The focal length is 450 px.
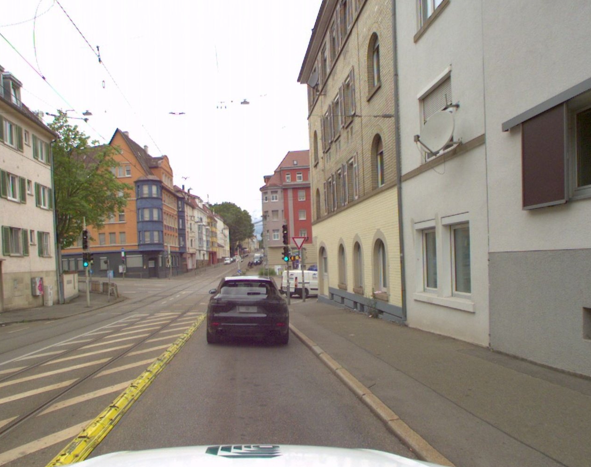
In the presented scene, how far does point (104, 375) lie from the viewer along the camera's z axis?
22.3 feet

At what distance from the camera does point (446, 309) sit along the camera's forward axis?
399 inches

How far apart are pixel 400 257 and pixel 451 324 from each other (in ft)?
10.3

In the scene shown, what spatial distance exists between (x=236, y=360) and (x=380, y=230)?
7.66m

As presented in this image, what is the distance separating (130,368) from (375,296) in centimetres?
926

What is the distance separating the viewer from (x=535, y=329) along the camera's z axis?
22.8ft

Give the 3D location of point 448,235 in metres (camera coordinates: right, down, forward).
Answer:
(3.23, 0.09, 10.36)

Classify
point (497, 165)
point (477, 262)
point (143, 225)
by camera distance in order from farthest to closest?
point (143, 225) > point (477, 262) > point (497, 165)

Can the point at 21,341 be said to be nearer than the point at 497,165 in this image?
No

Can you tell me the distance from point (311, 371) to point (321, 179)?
17.6 meters

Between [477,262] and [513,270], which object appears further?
[477,262]

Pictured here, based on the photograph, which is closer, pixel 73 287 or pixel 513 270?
pixel 513 270

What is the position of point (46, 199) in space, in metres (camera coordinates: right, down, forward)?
(-15.94, -2.16, 27.24)

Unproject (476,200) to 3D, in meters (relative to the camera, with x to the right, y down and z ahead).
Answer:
(3.25, -0.56, 8.92)

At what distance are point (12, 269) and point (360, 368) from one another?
21814mm

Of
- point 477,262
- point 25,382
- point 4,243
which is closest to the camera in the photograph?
point 25,382

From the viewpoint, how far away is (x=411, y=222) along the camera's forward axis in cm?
1202

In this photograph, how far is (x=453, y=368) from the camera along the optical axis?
22.9 ft

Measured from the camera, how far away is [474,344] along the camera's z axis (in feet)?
29.2

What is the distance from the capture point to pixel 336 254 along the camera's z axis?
21.1 metres

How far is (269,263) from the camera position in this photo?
258ft

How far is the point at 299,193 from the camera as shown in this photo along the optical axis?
8013 centimetres

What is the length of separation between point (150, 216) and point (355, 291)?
5245 cm
